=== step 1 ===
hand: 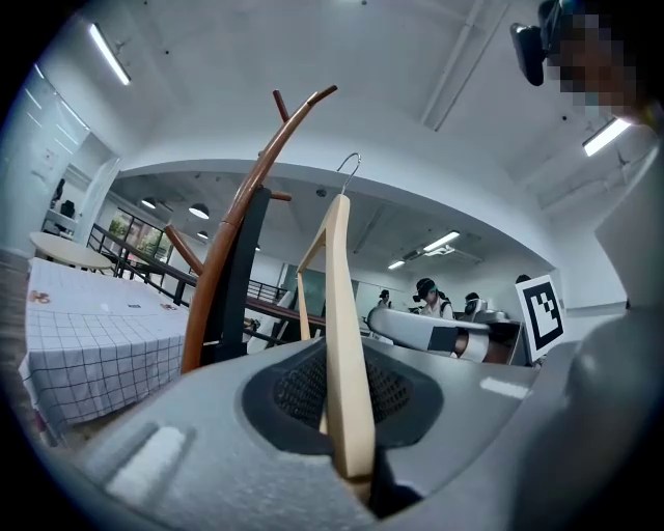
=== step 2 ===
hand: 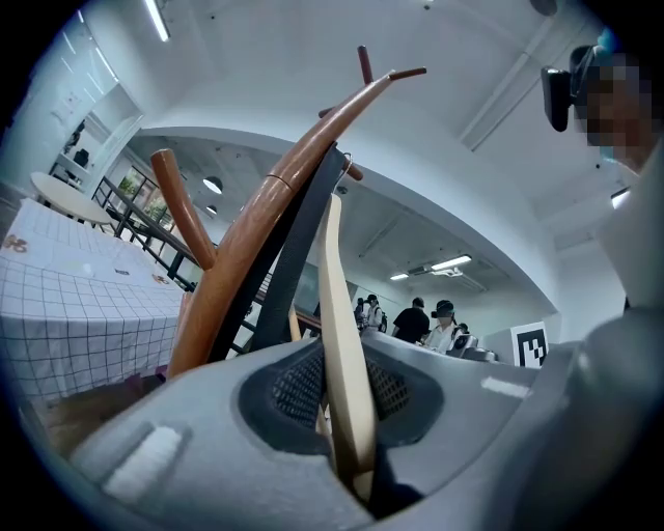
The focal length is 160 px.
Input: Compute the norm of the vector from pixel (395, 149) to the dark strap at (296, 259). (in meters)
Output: 1.7
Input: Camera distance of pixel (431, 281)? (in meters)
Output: 4.7
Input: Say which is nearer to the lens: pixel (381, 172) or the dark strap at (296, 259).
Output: dark strap at (296, 259)
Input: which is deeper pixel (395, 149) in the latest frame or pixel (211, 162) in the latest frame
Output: pixel (211, 162) in the latest frame
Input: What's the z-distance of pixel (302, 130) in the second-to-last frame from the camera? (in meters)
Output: 1.4
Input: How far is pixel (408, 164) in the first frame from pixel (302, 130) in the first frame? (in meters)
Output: 1.2
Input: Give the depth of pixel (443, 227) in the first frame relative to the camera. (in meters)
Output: 3.2
